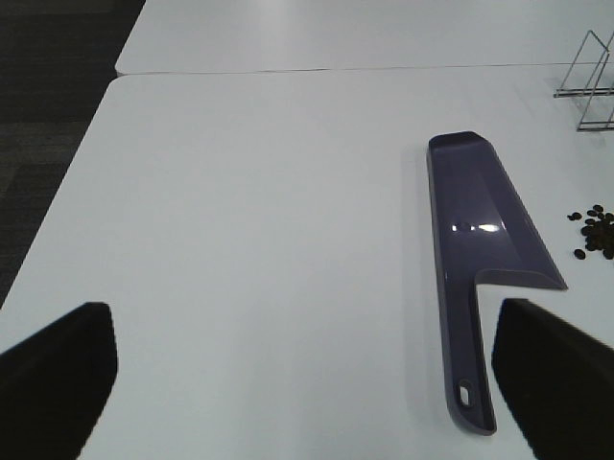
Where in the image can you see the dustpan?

column 484, row 231

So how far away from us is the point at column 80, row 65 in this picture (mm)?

2013 millimeters

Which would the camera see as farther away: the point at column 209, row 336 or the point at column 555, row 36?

the point at column 555, row 36

